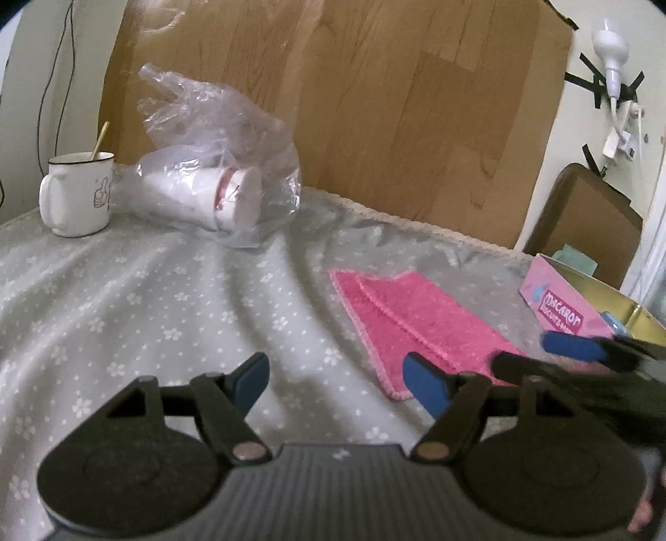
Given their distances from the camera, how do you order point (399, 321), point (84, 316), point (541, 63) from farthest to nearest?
point (541, 63) > point (399, 321) > point (84, 316)

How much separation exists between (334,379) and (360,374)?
1.6 cm

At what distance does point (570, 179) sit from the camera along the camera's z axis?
40.8 centimetres

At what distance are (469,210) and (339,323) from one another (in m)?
0.340

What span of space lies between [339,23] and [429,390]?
438mm

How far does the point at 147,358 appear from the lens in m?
0.152

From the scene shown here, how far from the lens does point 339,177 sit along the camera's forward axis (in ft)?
1.403

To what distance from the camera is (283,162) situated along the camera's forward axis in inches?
14.27

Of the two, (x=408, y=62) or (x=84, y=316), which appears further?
(x=408, y=62)

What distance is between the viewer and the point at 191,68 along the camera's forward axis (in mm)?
329

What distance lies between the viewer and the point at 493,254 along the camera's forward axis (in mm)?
488

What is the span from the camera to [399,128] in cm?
39.1

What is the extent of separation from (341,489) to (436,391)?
0.240 ft

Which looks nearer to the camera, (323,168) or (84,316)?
(84,316)

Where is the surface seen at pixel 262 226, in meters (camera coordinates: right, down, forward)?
(-0.090, -0.068, 0.343)

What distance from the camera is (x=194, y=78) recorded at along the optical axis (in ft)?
1.106

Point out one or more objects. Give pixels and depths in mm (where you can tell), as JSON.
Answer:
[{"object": "white mug", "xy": [77, 198]}, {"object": "cardboard sheet", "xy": [375, 104], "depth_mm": 372}, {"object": "grey flowered tablecloth", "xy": [146, 300], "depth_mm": 193}, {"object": "folded pink cloth", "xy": [412, 321], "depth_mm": 252}]

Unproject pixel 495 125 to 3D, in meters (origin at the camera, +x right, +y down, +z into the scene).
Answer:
(0.236, -0.244, 0.387)
